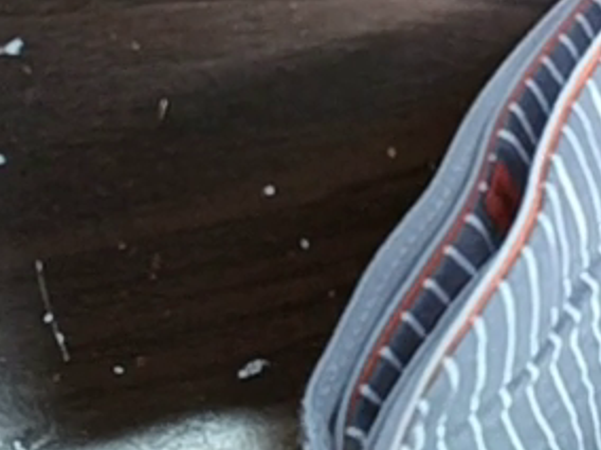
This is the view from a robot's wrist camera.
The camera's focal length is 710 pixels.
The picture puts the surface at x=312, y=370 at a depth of 0.130 m.
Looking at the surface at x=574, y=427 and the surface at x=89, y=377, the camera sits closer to the surface at x=89, y=377.
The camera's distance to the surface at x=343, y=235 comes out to 0.127 m.
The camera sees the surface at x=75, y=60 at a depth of 0.109 m.
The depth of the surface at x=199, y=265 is 0.121 m.
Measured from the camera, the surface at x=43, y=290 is 0.115 m away.
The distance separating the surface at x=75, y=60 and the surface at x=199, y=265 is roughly 0.040 m.
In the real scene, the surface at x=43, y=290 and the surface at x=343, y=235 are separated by 0.053 m, point to point.
